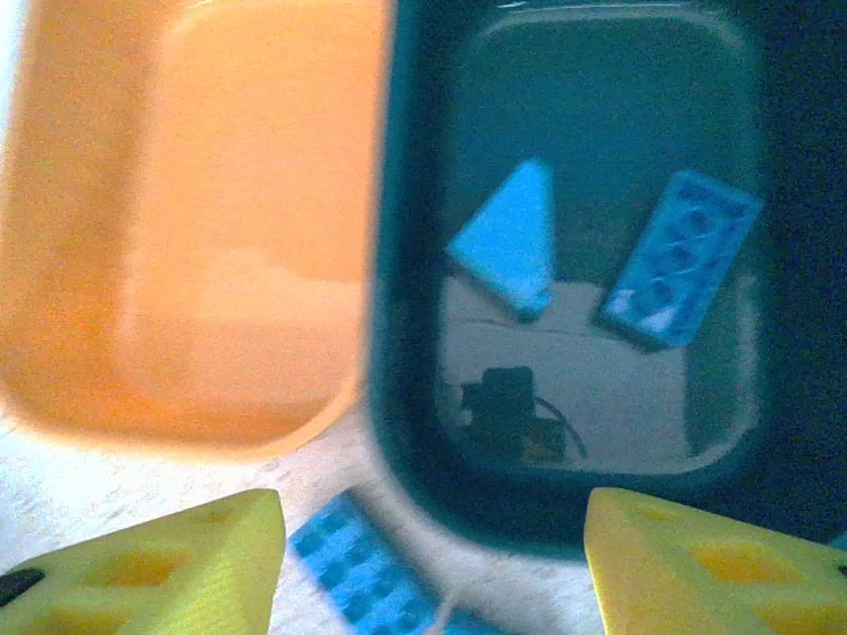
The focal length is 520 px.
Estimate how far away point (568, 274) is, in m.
0.226
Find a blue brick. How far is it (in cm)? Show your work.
Position in the image: (659, 298)
Edges: (640, 335), (721, 183)
Apparent size = sqrt((721 - 640)^2 + (335 - 183)^2) = 172 px
Actual size: about 6.8 cm
Depth = focal length * actual size / apparent size = 520 * 6.8 / 172 = 20.6 cm
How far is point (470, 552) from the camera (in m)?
0.223
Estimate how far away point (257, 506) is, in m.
0.082
